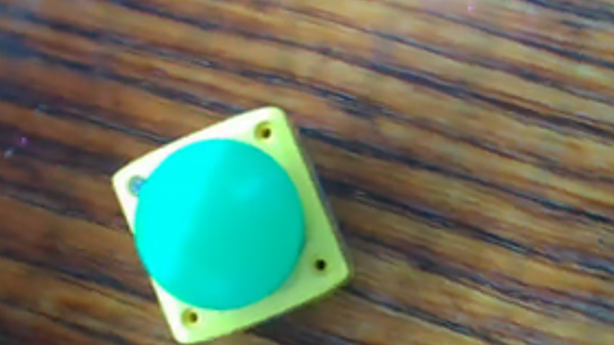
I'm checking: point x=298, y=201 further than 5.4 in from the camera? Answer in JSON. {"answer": true}
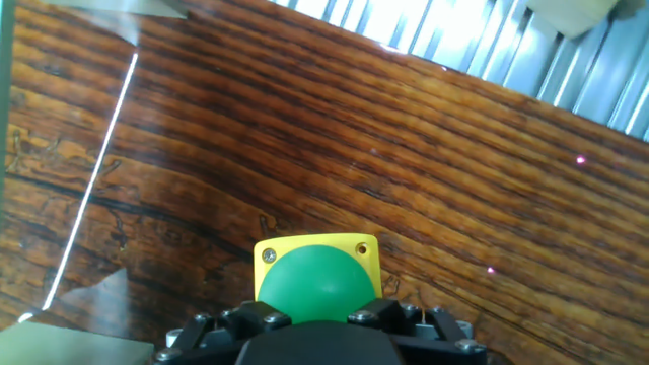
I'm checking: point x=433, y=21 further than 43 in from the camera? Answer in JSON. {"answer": false}
